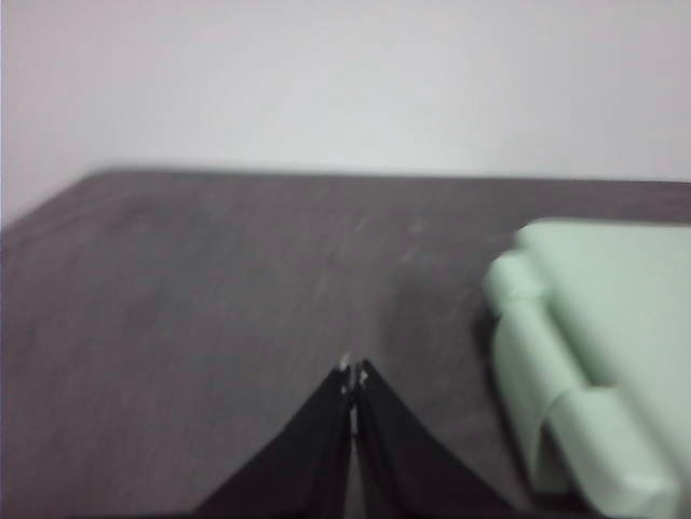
From where this photo was taken, how far away is the spot at pixel (13, 190)? -> Approximately 71.3 cm
Work out how far the spot at pixel (219, 84) is from the camera's viewpoint. -> Approximately 64.7 cm
What's the camera's distance to the spot at pixel (428, 265)? -> Approximately 47.0 cm
Tell me the distance from the camera to the spot at pixel (547, 481). -> Approximately 23.7 cm
how far is it the spot at pixel (547, 481) to the hinged cover @ (605, 378) -> Approximately 6.1 cm
